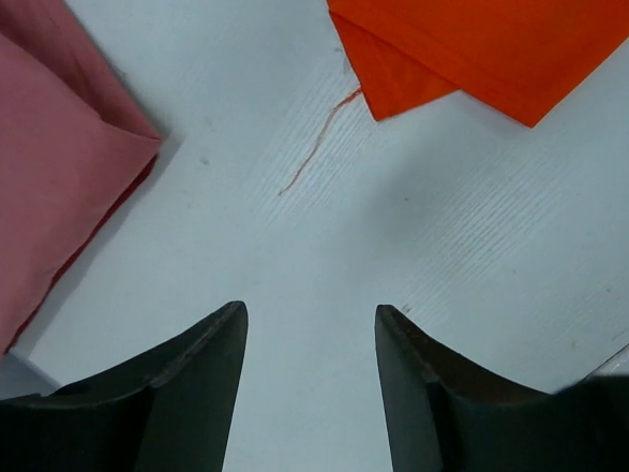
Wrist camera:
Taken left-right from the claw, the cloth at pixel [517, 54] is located 12.3 cm to the right.
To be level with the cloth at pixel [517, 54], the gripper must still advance 18.2 cm.
